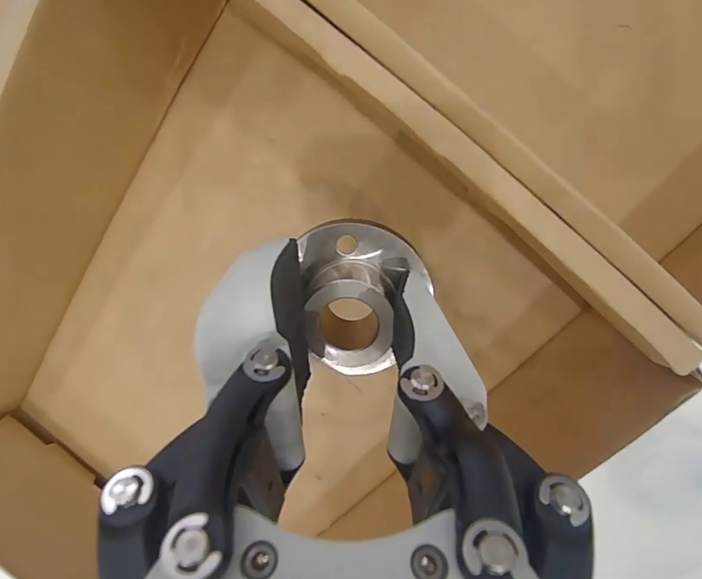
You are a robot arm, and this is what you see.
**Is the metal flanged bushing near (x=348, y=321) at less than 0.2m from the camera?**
yes

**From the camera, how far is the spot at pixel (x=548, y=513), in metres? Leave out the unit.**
0.07

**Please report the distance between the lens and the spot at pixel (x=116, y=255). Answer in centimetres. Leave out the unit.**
21

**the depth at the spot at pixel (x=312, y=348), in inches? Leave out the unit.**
5

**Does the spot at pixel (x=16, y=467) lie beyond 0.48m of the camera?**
no

